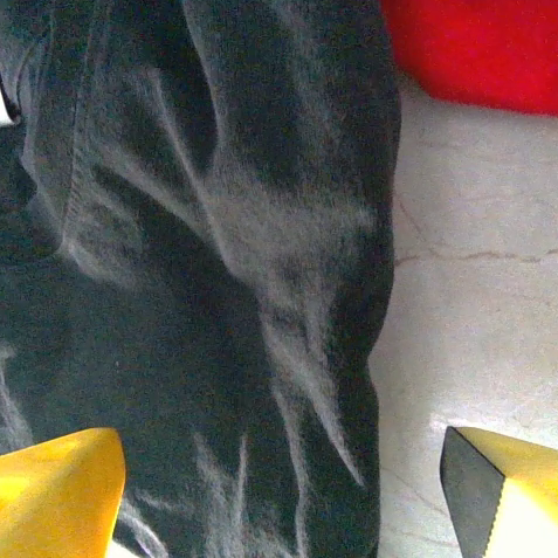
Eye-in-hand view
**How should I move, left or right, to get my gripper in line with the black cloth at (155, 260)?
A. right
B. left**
B.

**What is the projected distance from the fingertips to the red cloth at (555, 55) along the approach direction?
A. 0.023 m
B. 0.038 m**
B.

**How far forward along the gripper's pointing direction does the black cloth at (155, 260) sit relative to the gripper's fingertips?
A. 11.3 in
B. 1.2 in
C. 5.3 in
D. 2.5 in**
D.

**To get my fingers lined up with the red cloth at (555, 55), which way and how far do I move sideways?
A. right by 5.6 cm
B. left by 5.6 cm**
A.

